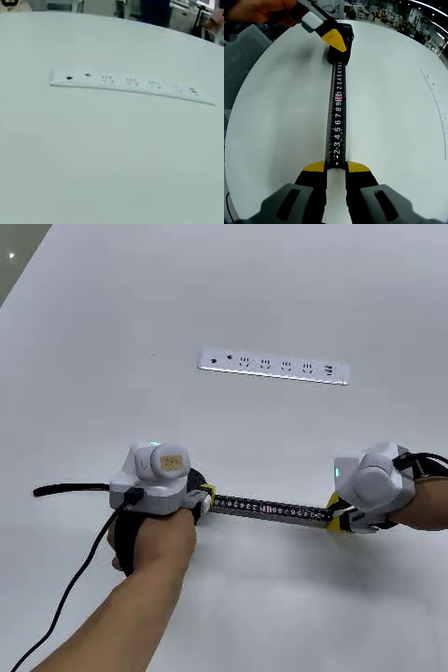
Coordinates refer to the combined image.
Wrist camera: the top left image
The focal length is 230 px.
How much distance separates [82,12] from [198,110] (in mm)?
2824

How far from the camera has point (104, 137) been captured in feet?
0.84

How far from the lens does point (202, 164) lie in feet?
0.84

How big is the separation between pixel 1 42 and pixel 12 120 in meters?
0.30

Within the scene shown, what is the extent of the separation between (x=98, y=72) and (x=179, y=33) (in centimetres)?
65.3

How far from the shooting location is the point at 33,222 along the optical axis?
0.15 m

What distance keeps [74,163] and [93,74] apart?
198 mm

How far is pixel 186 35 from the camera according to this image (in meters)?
0.91

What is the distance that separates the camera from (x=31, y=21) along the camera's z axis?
62.6cm

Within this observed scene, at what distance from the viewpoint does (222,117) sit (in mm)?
368

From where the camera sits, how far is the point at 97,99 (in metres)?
0.32

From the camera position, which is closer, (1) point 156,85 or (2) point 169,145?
(2) point 169,145

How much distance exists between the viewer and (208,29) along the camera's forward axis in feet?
8.91

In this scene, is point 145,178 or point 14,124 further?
point 14,124

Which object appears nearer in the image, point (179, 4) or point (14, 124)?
point (14, 124)

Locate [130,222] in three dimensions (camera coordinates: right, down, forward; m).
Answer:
(0.018, 0.091, 0.174)

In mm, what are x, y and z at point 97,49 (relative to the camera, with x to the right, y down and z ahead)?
(-29, -140, 492)

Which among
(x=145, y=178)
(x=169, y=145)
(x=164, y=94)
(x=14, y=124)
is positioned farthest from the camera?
(x=164, y=94)

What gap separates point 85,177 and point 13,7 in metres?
1.36

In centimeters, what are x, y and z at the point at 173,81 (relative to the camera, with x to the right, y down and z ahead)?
(12.1, -6.3, 43.6)

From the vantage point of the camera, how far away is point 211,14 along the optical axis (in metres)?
2.68

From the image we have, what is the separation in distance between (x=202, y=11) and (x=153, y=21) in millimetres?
941

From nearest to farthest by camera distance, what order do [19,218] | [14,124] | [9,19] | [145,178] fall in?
[19,218] → [145,178] → [14,124] → [9,19]
